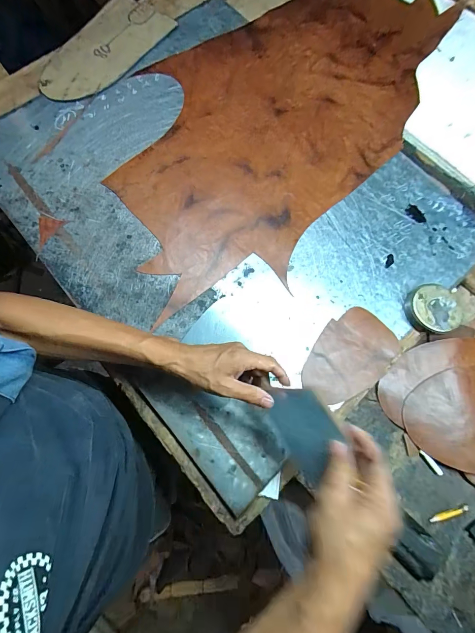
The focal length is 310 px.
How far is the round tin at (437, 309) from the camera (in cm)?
49.9
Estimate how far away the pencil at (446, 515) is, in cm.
44.9
